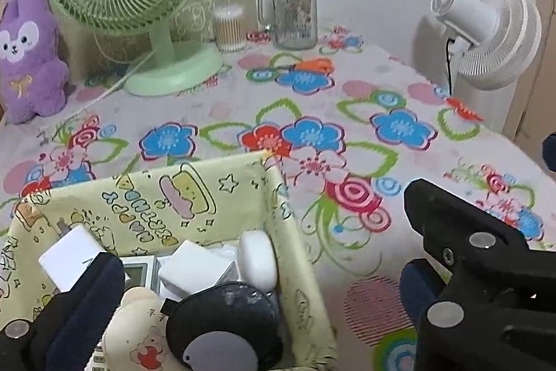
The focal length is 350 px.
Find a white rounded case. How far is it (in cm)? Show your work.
Position in the image: (259, 262)
Edges: (253, 230), (258, 289)
Size in pixels = sqrt((258 - 253)^2 + (289 - 230)^2) = 59 px
Actual size ≈ 4.1 cm
Distance = focal length * actual size / size in pixels = 350 * 4.1 / 59 = 24.3 cm
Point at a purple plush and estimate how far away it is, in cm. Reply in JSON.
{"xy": [29, 57], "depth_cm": 46.4}
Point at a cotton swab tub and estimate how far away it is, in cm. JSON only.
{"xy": [229, 28], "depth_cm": 59.6}
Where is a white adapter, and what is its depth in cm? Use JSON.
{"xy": [194, 267], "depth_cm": 24.5}
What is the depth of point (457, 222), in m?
0.087
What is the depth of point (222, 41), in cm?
61.6
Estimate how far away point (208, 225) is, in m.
0.261
